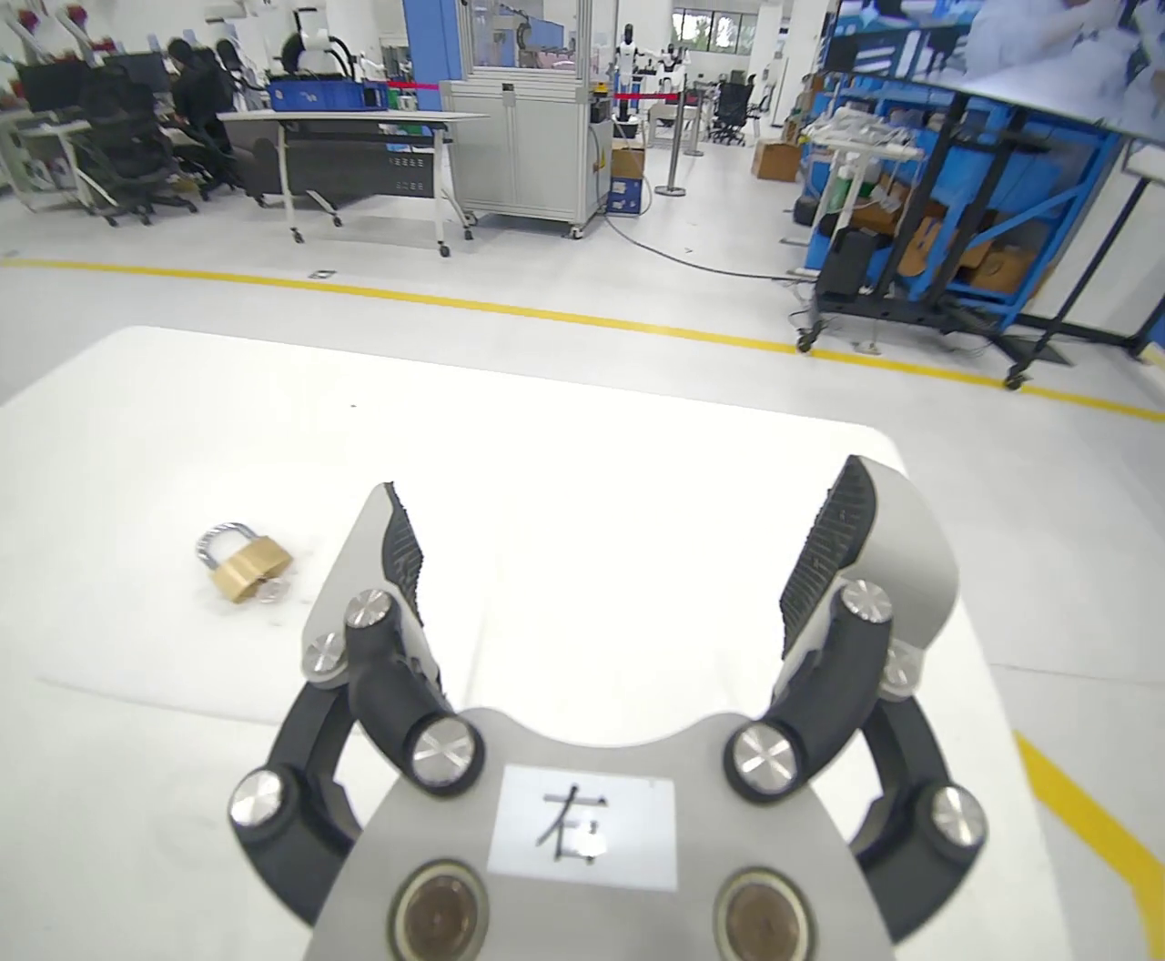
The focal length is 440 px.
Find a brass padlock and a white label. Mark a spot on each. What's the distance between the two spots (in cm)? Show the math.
Brass padlock: at (252, 569), depth: about 29.9 cm
White label: at (564, 825), depth: about 5.2 cm
Gap across the image: about 24.2 cm
Depth gap = 29.9 - 5.2 = 24.7 cm
Straight-line distance = sqrt(gap across the image^2 + depth gap^2) = sqrt(24.2^2 + 24.7^2) = 34.6 cm
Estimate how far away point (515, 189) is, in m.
3.022
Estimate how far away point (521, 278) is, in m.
2.567
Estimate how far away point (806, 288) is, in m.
2.653
